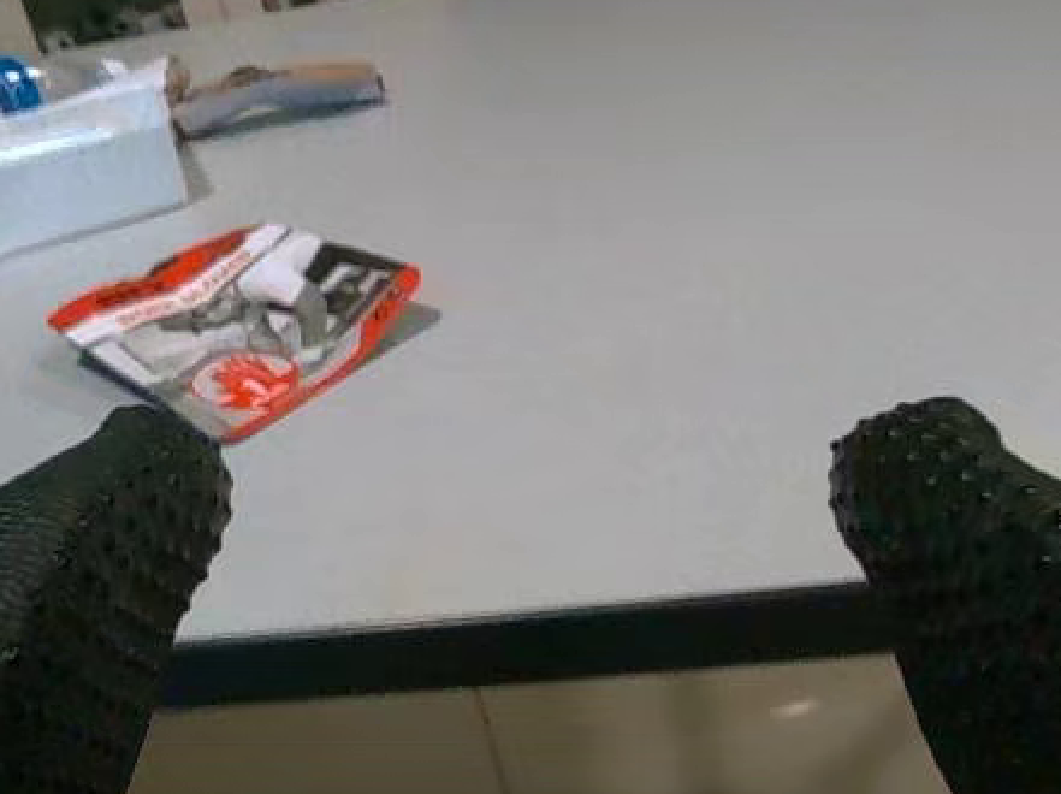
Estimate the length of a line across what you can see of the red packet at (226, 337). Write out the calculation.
True size ≈ 7.8 cm
Edge pixels: (123, 384), (400, 261)
Apparent size = √((400 − 123)² + (384 − 261)²) = 303 px
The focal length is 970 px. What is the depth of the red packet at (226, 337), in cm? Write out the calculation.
Depth = focal length × true size / apparent size = 970 × 7.8 / 303 = 25.0 cm
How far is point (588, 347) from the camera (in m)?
0.24
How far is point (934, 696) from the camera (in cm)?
8.4
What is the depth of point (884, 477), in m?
0.10
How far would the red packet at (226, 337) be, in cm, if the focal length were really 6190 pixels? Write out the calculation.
Depth = focal length × true size / apparent size = 6190 × 7.8 / 303 = 159.3 cm
